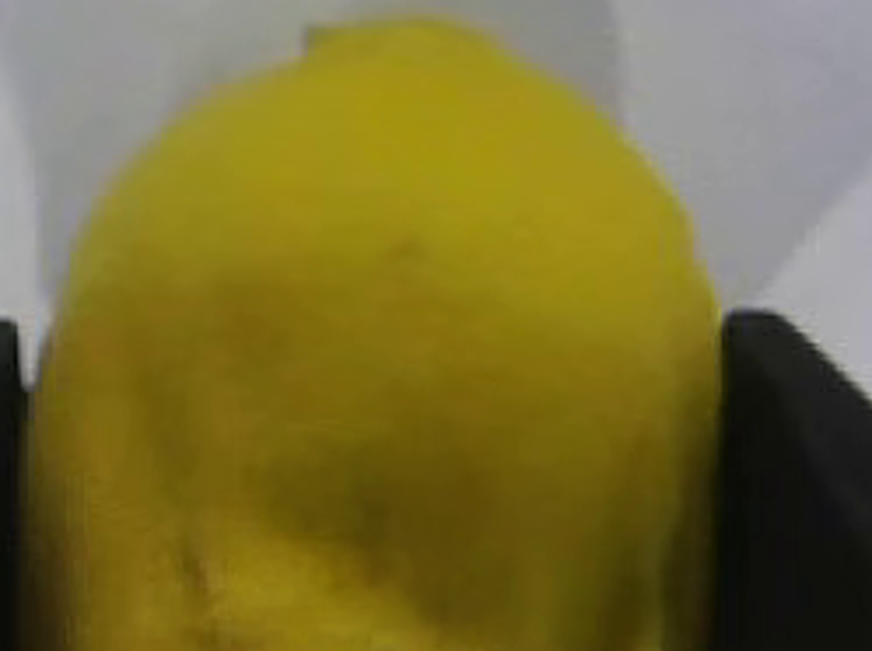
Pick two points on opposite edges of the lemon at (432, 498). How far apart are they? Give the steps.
Physical span ~ 4.3 cm
Edge pixels: (26, 498), (712, 498)
Span in pixels = 712 - 26 = 686 px
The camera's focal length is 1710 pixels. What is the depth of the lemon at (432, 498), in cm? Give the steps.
Distance from the camera = focal length * physical span / span in pixels = 1710 * 4.3 / 686 = 10.7 cm
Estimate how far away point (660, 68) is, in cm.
13.4
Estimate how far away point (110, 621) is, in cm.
10.2
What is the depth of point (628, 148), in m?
0.126
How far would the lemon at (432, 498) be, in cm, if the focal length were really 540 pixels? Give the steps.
Distance from the camera = focal length * physical span / span in pixels = 540 * 4.3 / 686 = 3.4 cm
